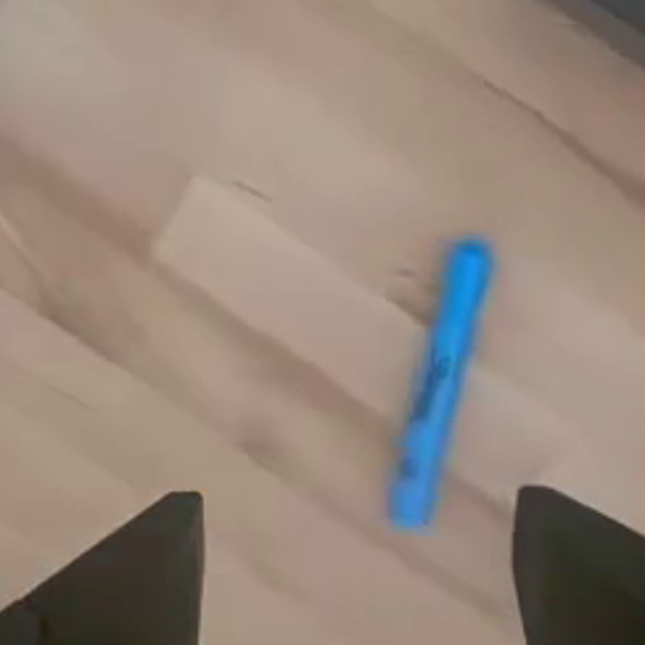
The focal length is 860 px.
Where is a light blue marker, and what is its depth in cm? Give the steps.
Location: (453, 344)
Edges: (405, 528), (477, 238)
Size in pixels = sqrt((477 - 405)^2 + (528 - 238)^2) = 299 px
Physical size: about 12.4 cm
Depth = focal length * physical size / size in pixels = 860 * 12.4 / 299 = 35.7 cm
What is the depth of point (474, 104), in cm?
33.4
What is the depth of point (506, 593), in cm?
37.5
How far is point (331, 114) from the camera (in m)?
0.34
